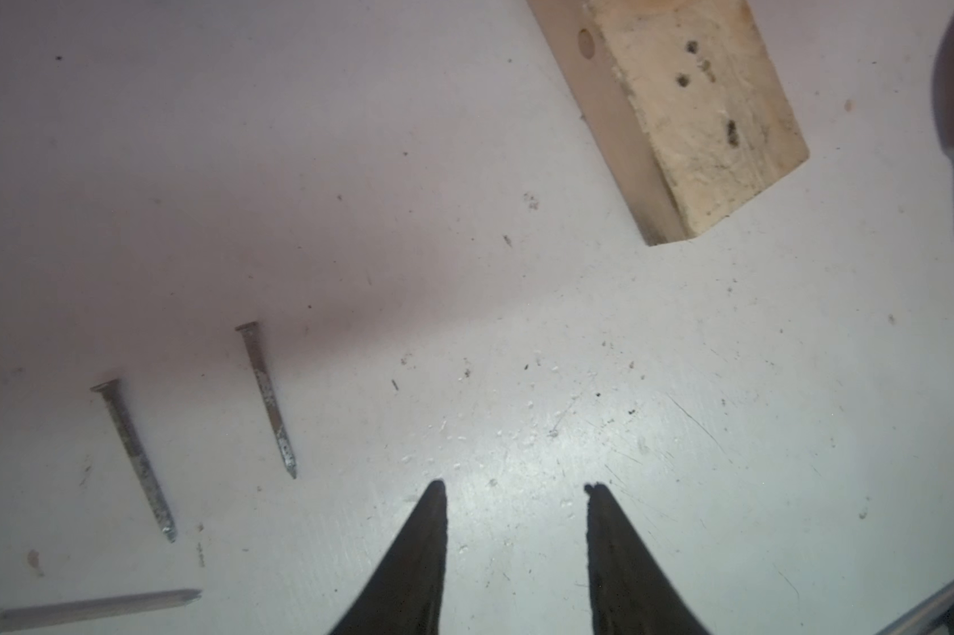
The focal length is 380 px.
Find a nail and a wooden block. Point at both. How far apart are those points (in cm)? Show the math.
Nail: pixel (108, 388), depth ~ 15.2 cm
Wooden block: pixel (645, 21), depth ~ 17.0 cm
Offset across the image ~ 26.6 cm
Depth offset = 17.0 - 15.2 = 1.8 cm
Total distance = sqrt(offset across the image**2 + depth offset**2) = sqrt(26.6**2 + 1.8**2) = 26.7 cm
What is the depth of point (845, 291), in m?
0.246
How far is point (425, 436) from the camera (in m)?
0.184
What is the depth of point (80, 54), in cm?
15.3
